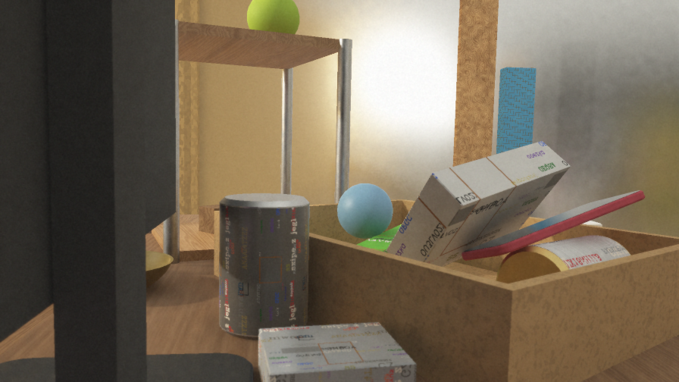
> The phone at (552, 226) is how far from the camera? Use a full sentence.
From the viewpoint of this photo, the phone at (552, 226) is 17.6 inches away.
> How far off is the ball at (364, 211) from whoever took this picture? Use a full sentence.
Along the camera's viewing axis, the ball at (364, 211) is 24.2 inches out.
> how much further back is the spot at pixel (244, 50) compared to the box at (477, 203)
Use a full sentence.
From the camera, the spot at pixel (244, 50) is more distant than the box at (477, 203) by 14.1 inches.
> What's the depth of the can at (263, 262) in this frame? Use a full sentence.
From the viewpoint of this photo, the can at (263, 262) is 16.3 inches away.
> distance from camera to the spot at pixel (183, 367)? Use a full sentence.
The distance from the camera to the spot at pixel (183, 367) is 13.6 inches.
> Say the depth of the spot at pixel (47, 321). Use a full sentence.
The camera is separated from the spot at pixel (47, 321) by 17.9 inches.
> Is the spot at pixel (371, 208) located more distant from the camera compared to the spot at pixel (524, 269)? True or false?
true
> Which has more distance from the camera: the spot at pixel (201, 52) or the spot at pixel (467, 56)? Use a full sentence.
In this photo, of the spot at pixel (467, 56) and the spot at pixel (201, 52), the more distant one is the spot at pixel (467, 56).
